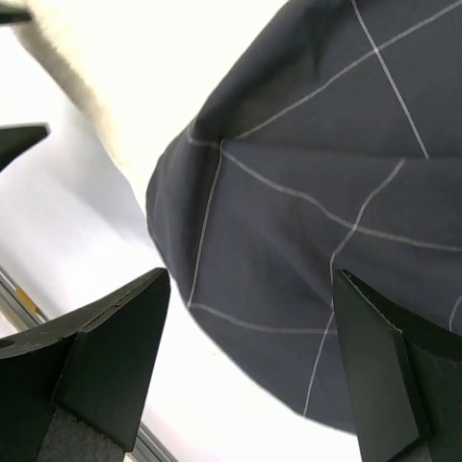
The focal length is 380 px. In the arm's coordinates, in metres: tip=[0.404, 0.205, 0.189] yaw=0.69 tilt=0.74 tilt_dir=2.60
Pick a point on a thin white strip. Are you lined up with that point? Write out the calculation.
Thin white strip: pixel (385, 67)
Going straight down, the gripper lands at: (288, 243)
Offset right in the picture ≈ 0.047 m
Offset up in the picture ≈ 0.087 m
Picture right, in the arm's axes = (cos(yaw), sin(yaw)) = (cos(0.69), sin(0.69)) = (0.771, 0.637)
Picture up, in the arm's axes = (-sin(yaw), cos(yaw)) = (-0.637, 0.771)
Move = offset right * picture right + offset up * picture up = 0.047 * (0.771, 0.637) + 0.087 * (-0.637, 0.771) = (-0.019, 0.097) m
Goal = tip + move = (0.404, 0.205) + (-0.019, 0.097) = (0.385, 0.302) m
Length of the move = sqrt((-0.019)^2 + 0.097^2) = 0.099 m
Lined up (within 0.02 m)? 0.099 >= 0.02, so no
